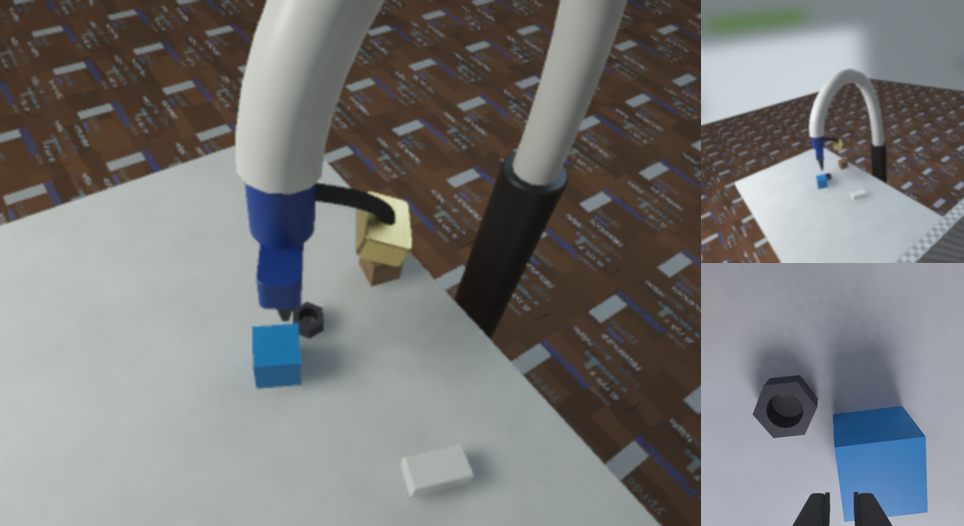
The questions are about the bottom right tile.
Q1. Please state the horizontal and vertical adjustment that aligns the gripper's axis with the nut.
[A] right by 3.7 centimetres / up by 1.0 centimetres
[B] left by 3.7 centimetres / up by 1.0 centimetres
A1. [B] left by 3.7 centimetres / up by 1.0 centimetres

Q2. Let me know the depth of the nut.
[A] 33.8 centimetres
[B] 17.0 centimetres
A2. [B] 17.0 centimetres

